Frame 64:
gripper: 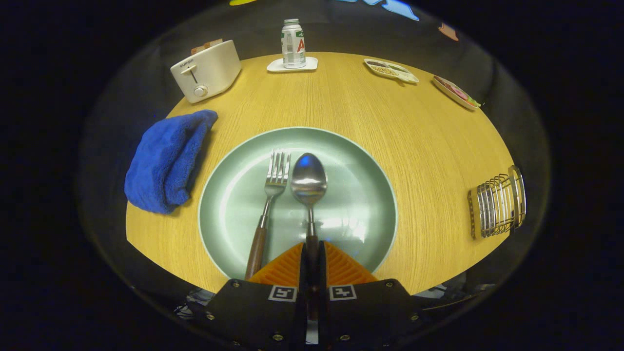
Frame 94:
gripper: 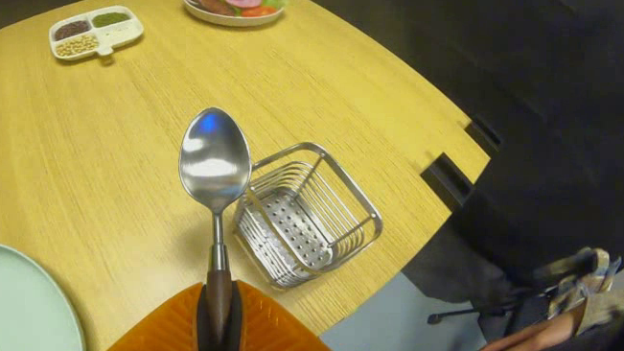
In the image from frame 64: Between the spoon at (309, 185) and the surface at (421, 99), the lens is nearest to the spoon at (309, 185).
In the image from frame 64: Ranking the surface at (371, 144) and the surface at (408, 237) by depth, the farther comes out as the surface at (371, 144).
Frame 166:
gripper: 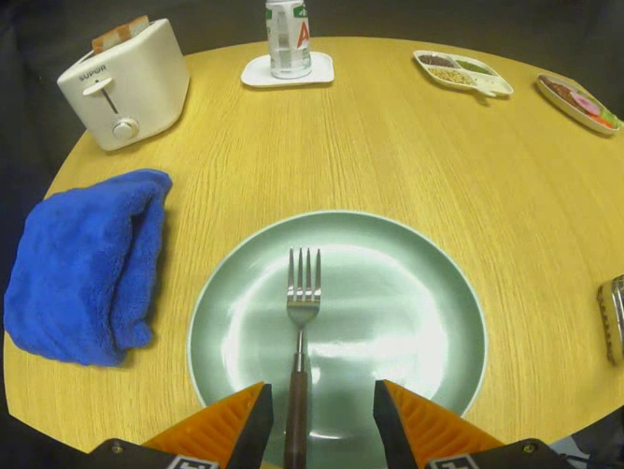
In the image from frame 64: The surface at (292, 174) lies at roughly 16.7 centimetres from the camera.
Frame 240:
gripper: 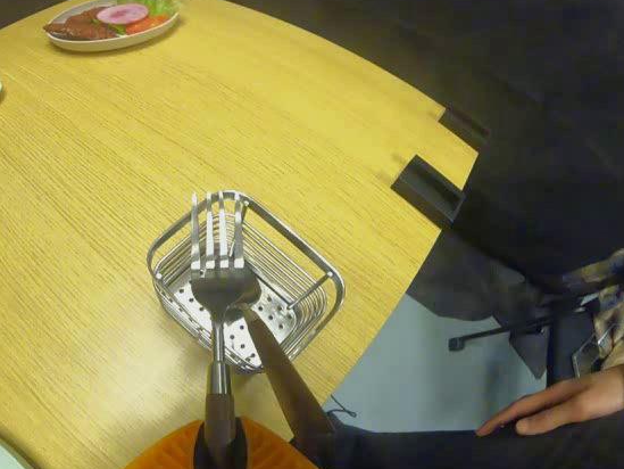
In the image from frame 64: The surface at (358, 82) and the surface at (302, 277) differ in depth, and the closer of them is the surface at (302, 277).
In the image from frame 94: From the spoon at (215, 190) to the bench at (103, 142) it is 22.0 centimetres.
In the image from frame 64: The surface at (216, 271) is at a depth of 12.2 centimetres.
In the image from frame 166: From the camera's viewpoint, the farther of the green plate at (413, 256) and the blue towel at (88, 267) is the green plate.
